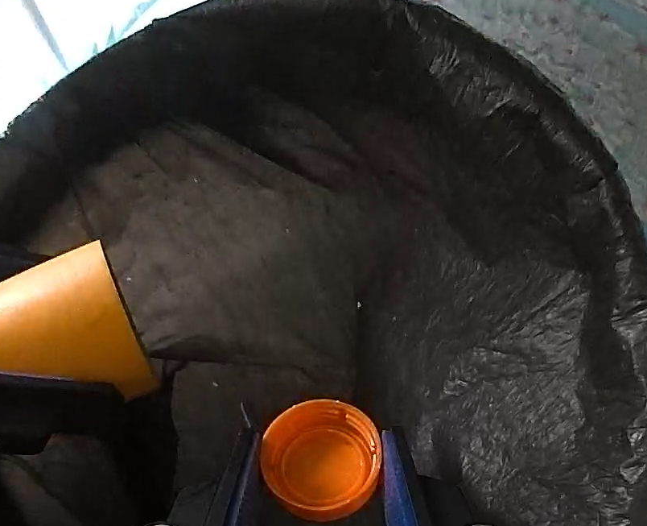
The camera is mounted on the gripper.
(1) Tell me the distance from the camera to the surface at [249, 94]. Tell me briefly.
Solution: I'd say 0.162 metres.
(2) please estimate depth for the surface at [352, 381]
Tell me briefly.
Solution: Depth: 0.208 metres.
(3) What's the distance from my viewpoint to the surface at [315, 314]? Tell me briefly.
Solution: 0.214 metres or so.
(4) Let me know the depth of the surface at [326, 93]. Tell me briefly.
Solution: Maybe 0.152 metres.
